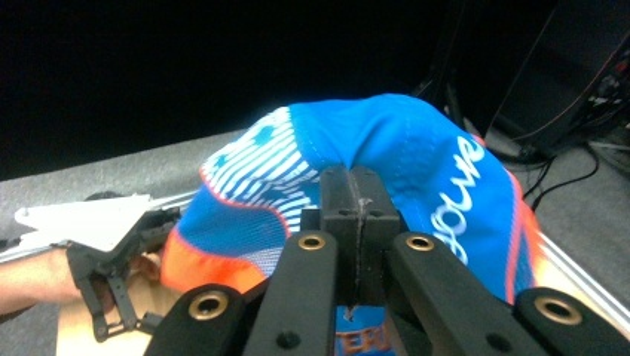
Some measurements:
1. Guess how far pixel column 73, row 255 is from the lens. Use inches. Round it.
11
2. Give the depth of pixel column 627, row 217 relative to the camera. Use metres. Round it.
1.28
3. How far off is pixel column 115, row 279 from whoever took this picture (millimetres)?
298
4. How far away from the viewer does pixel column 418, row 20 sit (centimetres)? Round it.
121
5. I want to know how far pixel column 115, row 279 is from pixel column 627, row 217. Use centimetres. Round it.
174
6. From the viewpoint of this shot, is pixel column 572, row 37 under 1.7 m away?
Yes.
